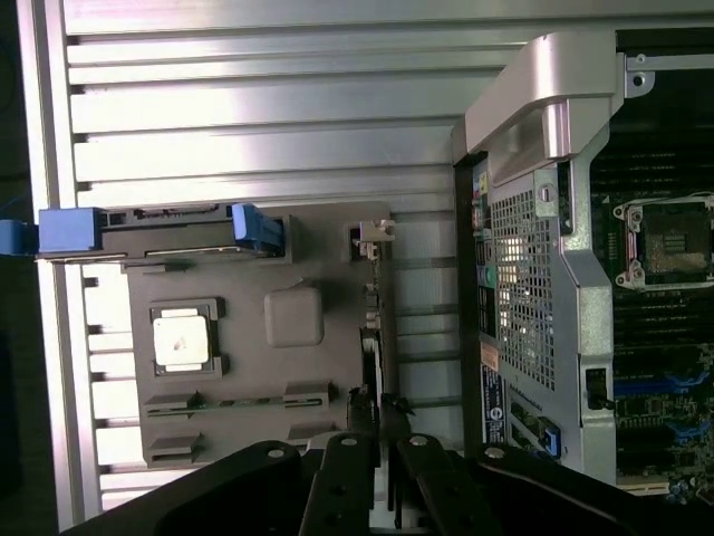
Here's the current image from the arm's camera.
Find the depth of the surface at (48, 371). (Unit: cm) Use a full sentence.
The estimated depth of the surface at (48, 371) from the camera is 36.4 cm.

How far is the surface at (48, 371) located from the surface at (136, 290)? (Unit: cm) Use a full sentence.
The surface at (136, 290) lies at a distance from the surface at (48, 371) of about 10.3 cm.

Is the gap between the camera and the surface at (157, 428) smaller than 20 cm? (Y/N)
N.

